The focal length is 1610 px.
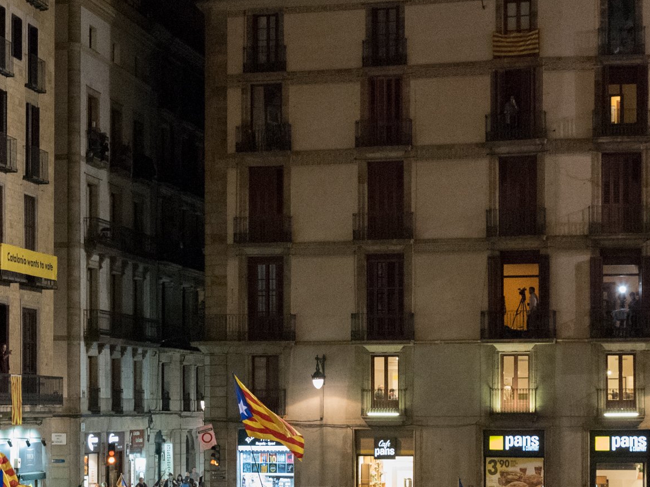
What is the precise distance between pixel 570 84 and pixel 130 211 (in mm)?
16975

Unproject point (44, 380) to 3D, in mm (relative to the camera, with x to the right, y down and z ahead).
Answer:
(-8457, 4152, 48021)

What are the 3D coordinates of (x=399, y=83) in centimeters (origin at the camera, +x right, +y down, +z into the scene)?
(226, -489, 4991)

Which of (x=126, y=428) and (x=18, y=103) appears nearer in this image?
(x=18, y=103)

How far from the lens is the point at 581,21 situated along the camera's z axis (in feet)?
161

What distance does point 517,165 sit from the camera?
49.2 m

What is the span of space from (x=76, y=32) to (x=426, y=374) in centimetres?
1596

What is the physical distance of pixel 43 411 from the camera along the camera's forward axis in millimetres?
47980

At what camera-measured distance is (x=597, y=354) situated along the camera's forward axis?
48286 millimetres

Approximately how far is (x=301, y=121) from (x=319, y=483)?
11.2m

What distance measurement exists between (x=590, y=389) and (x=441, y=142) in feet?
28.4

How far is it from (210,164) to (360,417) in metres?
9.24

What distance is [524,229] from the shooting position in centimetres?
4879

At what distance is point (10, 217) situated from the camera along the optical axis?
46643 mm

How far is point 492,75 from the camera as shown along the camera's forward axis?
49.5m

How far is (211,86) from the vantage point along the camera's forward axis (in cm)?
5086

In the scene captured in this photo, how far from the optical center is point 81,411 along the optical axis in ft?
169

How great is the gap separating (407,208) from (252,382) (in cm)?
717

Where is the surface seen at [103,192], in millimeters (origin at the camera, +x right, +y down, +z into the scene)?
(-7556, -1742, 54699)

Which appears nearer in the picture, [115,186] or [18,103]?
[18,103]
